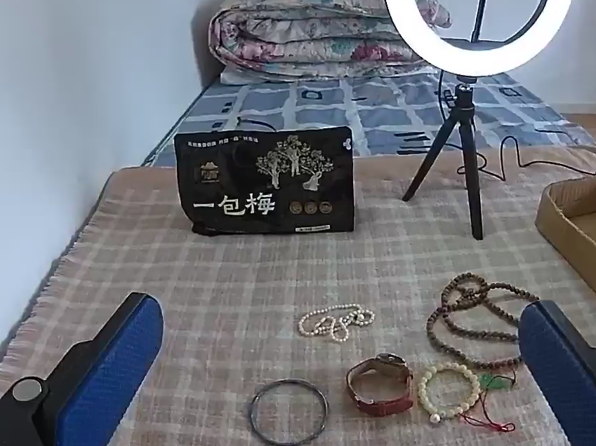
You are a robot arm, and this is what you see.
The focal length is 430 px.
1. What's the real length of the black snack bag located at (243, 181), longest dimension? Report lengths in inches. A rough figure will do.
9
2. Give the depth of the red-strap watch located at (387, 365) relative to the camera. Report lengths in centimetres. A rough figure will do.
37
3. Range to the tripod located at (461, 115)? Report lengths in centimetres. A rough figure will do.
55
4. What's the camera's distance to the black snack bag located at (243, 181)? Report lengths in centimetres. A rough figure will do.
56
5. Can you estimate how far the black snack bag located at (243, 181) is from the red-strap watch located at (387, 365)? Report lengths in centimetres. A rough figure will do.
30
